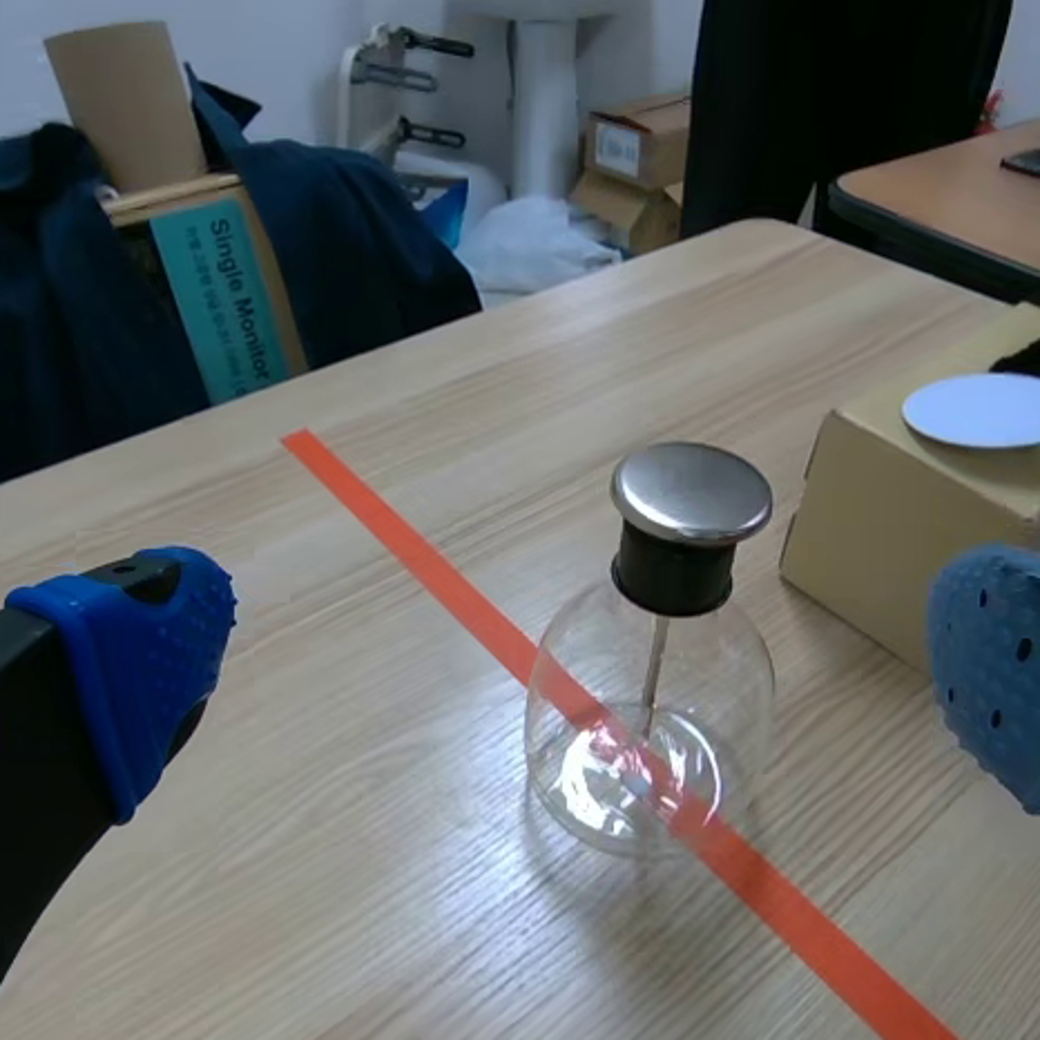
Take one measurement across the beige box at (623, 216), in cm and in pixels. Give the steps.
Physical size ≈ 15.5 cm
Endpoints: (620, 247), (628, 185)
Size in pixels = √((628 - 620)² + (247 - 185)²) = 63 px
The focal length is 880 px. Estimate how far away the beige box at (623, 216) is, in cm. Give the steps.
Depth = focal length × physical size / size in pixels = 880 × 15.5 / 63 = 216.5 cm
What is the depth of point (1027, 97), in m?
2.474
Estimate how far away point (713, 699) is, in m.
0.301
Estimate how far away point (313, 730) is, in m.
0.387
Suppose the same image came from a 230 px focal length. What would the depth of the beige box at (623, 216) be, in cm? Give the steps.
Depth = focal length × physical size / size in pixels = 230 × 15.5 / 63 = 56.6 cm
